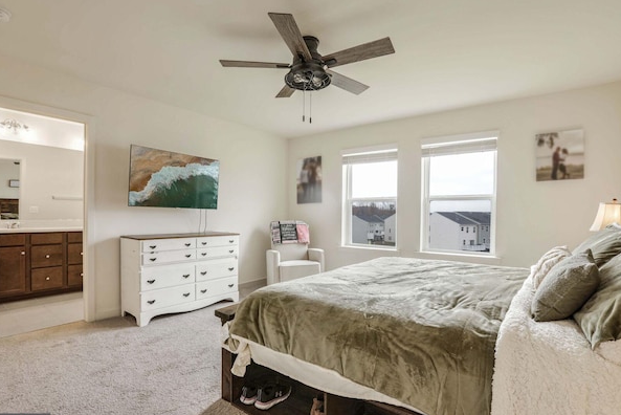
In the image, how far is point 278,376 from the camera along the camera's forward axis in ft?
6.51

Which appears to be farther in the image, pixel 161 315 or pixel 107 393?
pixel 161 315

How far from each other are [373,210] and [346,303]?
127 inches

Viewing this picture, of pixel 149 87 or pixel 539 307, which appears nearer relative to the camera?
pixel 539 307

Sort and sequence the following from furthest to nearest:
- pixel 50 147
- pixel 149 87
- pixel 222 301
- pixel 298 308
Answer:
1. pixel 50 147
2. pixel 222 301
3. pixel 149 87
4. pixel 298 308

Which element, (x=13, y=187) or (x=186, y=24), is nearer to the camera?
(x=186, y=24)

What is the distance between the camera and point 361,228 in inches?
187

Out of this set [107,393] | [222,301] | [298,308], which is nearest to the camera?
[298,308]

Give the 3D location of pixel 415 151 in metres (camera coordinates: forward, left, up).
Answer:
(4.16, -1.45, 0.77)

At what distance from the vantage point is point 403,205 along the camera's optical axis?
4228mm

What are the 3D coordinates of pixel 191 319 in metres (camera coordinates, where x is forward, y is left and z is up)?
(3.29, 1.31, -1.23)

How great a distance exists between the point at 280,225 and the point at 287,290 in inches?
112

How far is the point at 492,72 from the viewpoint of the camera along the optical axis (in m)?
2.84

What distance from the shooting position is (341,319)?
1443 mm

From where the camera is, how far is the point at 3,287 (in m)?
3.77

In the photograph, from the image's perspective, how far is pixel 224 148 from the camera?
14.6 feet

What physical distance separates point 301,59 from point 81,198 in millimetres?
4795

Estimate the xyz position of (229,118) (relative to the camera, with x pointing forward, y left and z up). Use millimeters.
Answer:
(4400, 1168, 1282)

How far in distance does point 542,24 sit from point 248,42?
2121 mm

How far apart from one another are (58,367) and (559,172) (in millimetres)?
4972

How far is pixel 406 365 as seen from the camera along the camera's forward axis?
1209 millimetres

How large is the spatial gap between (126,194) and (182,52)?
5.94 ft

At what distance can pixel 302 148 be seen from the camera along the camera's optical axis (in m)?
5.30
